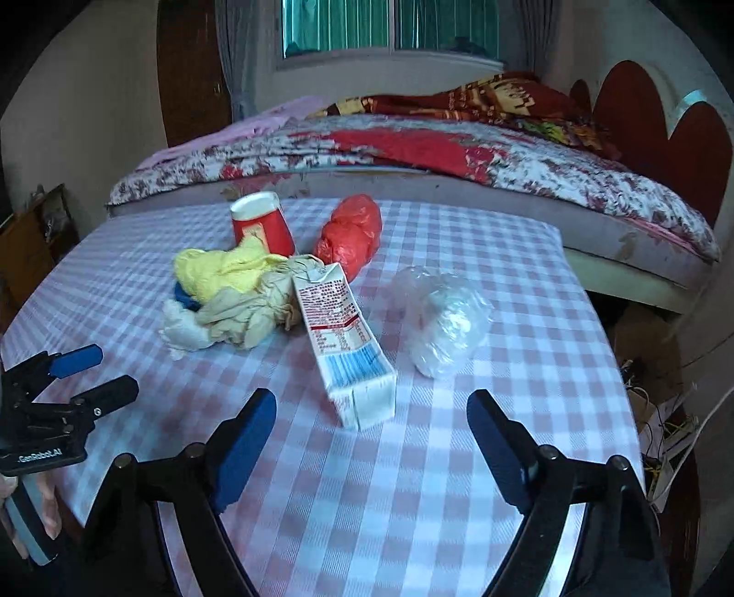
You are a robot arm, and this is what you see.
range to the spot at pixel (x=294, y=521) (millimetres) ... 123
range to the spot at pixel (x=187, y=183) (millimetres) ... 511
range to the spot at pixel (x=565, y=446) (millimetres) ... 139
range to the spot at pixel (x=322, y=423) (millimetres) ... 170
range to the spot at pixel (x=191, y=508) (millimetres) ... 45
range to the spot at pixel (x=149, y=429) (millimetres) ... 158
